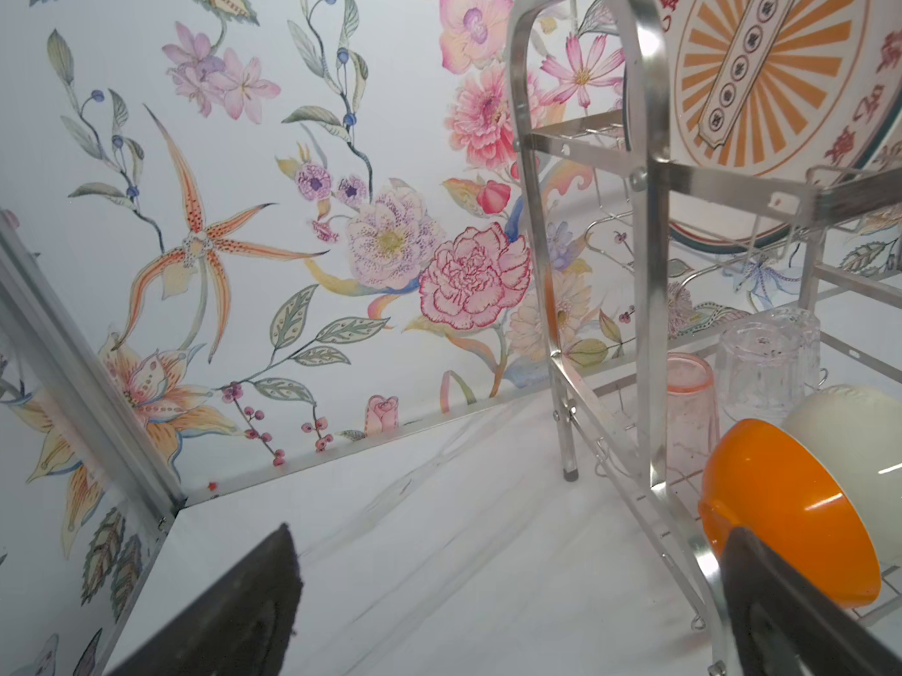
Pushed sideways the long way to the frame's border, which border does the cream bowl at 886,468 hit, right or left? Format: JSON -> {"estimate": "left"}
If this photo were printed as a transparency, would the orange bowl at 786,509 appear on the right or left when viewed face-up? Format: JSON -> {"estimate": "right"}
